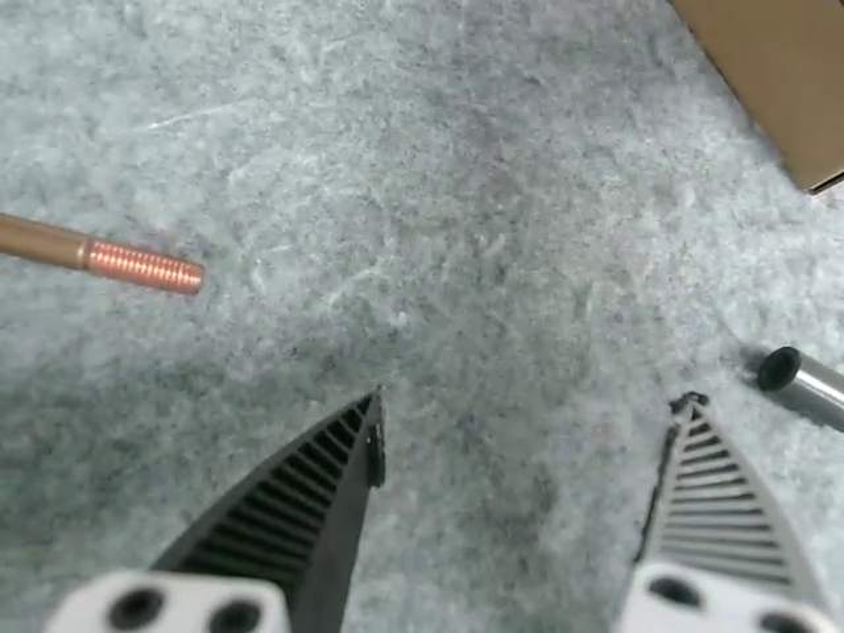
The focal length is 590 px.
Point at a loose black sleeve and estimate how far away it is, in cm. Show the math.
Position in the image: (806, 383)
Opposite edges: (794, 411), (821, 364)
Size in pixels = √((821 - 794)² + (411 - 364)²) = 54 px
Physical size ≈ 1.9 cm
Depth = focal length · physical size / size in pixels = 590 · 1.9 / 54 = 20.8 cm
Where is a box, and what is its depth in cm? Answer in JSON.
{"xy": [778, 65], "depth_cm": 23.4}
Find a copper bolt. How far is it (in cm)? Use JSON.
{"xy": [104, 255], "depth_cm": 15.6}
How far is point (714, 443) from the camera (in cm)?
10.5
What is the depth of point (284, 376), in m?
0.17
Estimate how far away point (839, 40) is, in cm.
21.2
